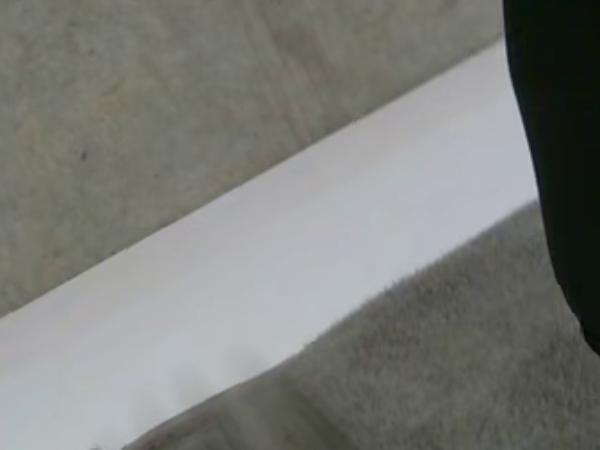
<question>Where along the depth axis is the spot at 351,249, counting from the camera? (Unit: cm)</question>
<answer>About 47.8 centimetres.</answer>
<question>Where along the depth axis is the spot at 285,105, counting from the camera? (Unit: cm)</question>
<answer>About 70.9 centimetres.</answer>
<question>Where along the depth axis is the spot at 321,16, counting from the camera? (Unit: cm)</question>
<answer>About 70.5 centimetres.</answer>
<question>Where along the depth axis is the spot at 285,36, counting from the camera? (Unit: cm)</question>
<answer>About 69.5 centimetres.</answer>
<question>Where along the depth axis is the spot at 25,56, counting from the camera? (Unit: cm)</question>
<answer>About 61.0 centimetres.</answer>
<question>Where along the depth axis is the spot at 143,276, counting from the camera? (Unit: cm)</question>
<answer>About 58.9 centimetres.</answer>
